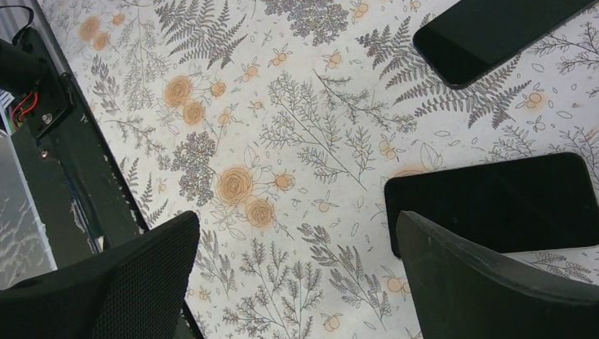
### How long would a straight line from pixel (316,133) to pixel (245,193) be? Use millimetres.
93

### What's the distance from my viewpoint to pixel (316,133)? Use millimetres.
344

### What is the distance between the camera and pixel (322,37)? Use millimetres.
369

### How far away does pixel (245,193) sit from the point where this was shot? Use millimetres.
354

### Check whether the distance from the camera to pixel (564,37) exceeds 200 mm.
yes

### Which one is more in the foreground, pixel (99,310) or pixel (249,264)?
pixel (99,310)

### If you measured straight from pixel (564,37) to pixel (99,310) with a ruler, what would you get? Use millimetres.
363

